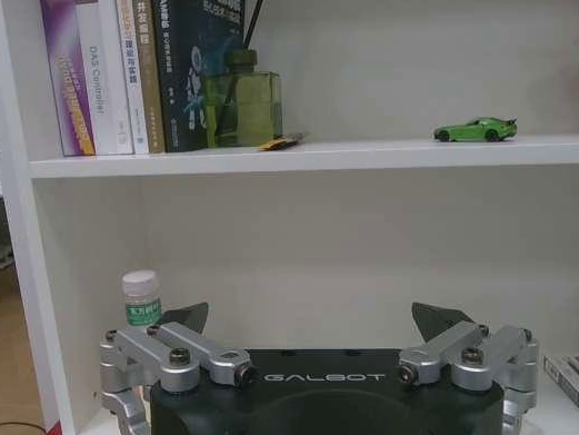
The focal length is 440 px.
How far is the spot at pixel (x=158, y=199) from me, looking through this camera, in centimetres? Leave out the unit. 71.7
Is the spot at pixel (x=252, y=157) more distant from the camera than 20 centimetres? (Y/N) Y
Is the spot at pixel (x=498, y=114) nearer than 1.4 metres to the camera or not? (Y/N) Y
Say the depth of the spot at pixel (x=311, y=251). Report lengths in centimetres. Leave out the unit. 69.8
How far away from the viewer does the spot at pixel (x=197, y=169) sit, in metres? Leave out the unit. 0.446
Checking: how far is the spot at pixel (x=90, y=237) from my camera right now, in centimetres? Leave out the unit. 58.1
